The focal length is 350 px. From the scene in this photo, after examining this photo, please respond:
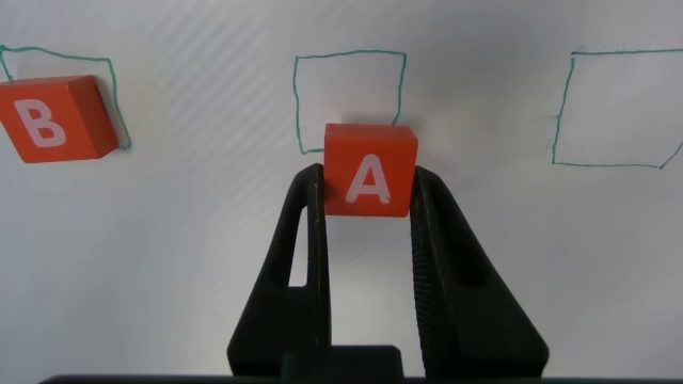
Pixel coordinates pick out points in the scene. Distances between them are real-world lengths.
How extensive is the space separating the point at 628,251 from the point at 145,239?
0.241m

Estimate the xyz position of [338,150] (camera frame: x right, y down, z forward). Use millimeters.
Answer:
(1, -12, 108)

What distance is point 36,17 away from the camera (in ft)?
0.394

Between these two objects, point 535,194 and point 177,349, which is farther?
point 177,349

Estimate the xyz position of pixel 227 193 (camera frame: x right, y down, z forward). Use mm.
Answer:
(-48, 1, 154)

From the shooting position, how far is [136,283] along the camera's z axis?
0.582 feet

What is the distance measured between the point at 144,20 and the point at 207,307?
139mm

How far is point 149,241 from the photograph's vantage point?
0.543 feet

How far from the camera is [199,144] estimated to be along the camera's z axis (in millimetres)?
143

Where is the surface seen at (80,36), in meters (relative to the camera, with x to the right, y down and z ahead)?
(-0.092, -0.056, 0.123)

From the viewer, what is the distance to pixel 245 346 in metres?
0.068

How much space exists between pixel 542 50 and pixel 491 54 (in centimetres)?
1.9

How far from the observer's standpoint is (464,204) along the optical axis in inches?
6.21

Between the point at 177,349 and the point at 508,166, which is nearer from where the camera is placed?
the point at 508,166

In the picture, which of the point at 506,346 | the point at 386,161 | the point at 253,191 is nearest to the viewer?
the point at 506,346

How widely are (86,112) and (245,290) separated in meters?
0.108

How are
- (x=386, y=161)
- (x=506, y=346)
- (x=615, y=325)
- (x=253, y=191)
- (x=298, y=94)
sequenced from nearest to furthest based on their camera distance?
(x=506, y=346) → (x=386, y=161) → (x=298, y=94) → (x=253, y=191) → (x=615, y=325)

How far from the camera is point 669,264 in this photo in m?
0.180

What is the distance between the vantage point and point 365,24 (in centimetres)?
12.2

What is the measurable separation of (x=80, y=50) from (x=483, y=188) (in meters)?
0.170

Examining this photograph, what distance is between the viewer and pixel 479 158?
0.483 ft

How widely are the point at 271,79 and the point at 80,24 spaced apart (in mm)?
69

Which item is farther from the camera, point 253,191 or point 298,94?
point 253,191
